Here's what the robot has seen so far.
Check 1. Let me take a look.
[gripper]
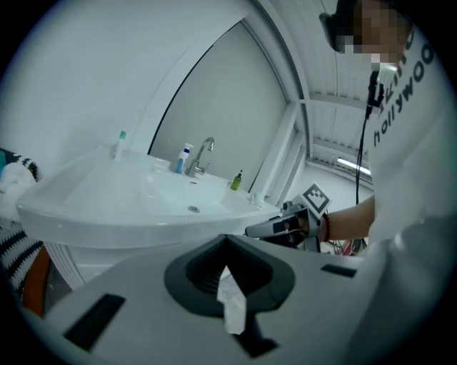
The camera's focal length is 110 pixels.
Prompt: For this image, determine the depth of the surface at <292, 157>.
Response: Roughly 236.1 cm.

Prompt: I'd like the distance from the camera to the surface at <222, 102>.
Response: 83.0 cm from the camera.

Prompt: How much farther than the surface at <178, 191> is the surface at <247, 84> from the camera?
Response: 37.4 cm, approximately.

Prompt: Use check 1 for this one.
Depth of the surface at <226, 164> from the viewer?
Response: Looks like 117.5 cm.

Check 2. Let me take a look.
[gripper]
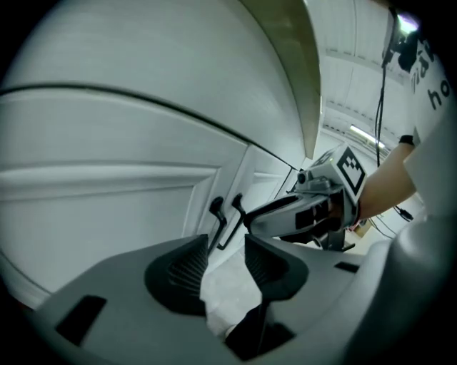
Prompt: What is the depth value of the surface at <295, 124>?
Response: Estimated at 17.6 cm.

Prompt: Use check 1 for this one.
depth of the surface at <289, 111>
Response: Depth: 157.0 cm.

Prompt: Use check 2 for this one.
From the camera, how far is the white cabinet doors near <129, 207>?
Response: Its depth is about 5.8 cm.

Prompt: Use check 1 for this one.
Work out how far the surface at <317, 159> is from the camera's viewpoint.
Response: Estimated at 345.1 cm.

